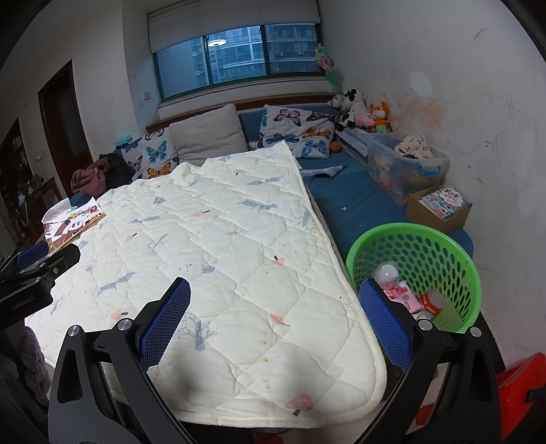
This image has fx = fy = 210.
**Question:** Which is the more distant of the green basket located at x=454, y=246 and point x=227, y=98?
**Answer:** point x=227, y=98

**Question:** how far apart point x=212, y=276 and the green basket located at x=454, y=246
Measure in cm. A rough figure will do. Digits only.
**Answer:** 45

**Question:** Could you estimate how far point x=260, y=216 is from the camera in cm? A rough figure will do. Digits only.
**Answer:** 40

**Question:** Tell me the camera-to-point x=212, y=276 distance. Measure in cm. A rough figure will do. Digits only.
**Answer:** 29

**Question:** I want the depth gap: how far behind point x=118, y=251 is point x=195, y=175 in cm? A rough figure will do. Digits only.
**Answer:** 26

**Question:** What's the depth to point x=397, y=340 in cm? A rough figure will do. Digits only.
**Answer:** 6

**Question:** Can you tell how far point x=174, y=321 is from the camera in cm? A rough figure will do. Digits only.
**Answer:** 8

